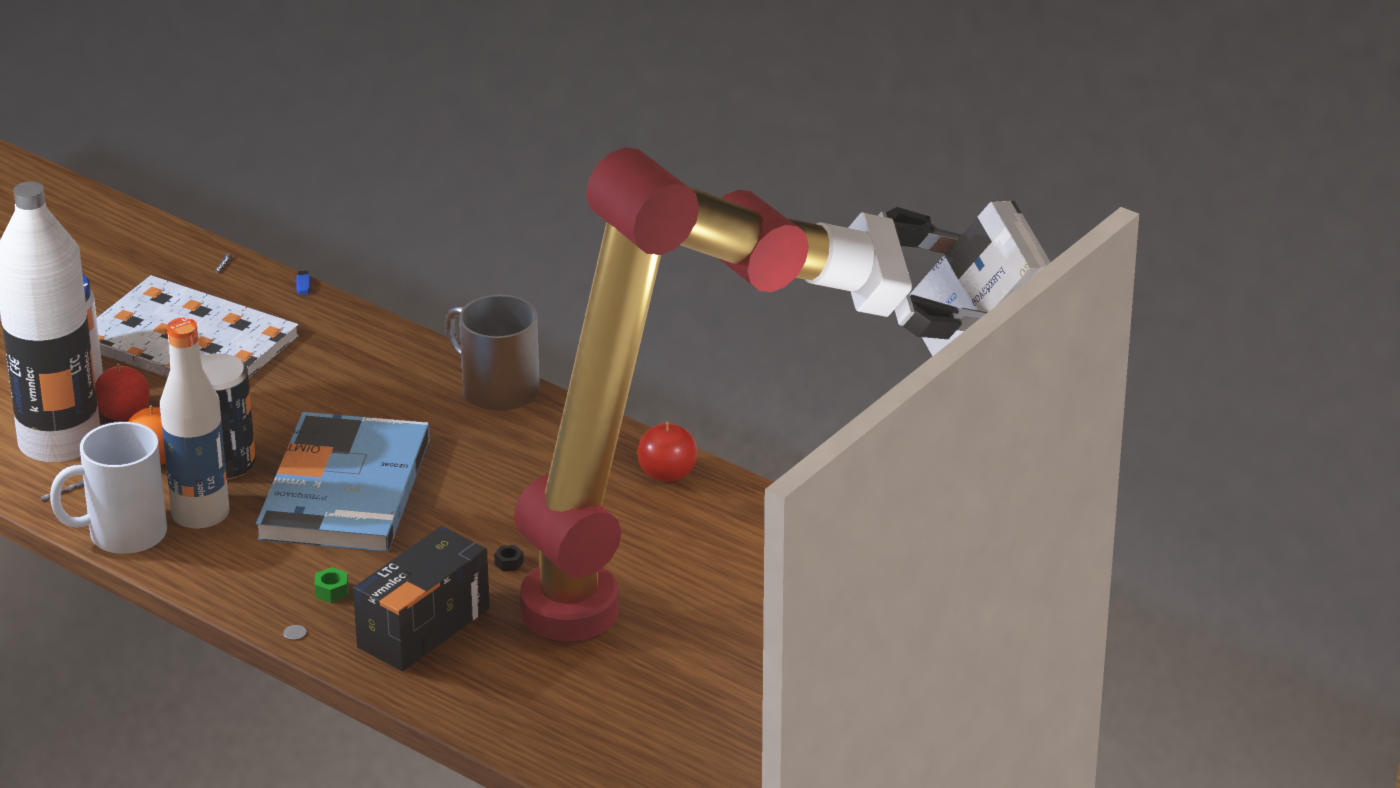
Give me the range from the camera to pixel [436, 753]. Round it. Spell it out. Twelve feet
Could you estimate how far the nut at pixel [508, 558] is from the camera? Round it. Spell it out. Twelve feet
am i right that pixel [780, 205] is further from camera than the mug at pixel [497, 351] Yes
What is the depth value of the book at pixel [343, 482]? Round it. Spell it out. Thirteen feet
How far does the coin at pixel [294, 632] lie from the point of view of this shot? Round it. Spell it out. Twelve feet
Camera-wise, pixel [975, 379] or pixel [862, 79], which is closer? Pixel [975, 379]
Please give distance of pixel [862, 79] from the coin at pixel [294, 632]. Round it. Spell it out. Nine feet
